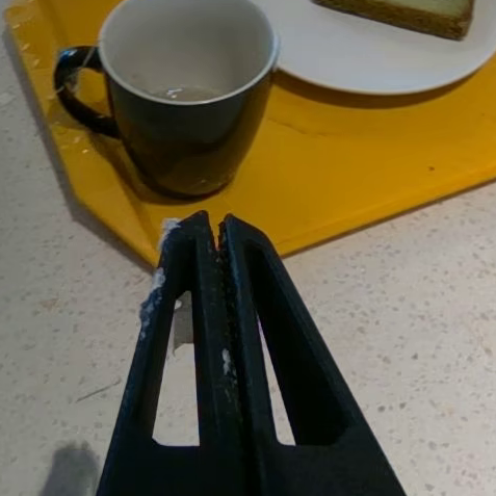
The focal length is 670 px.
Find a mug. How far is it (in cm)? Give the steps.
Pixel: (186, 49)
Opposite edges: (123, 142), (250, 1)
Apparent size = sqrt((250 - 123)^2 + (142 - 1)^2) = 190 px
True size ≈ 10.2 cm
Depth = focal length * true size / apparent size = 670 * 10.2 / 190 = 36.0 cm
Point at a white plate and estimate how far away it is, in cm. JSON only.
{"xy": [347, 52], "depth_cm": 46.4}
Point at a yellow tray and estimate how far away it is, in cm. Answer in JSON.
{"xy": [357, 156], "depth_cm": 43.0}
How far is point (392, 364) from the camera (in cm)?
35.9
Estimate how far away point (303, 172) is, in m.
0.424
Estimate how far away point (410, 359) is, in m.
0.360
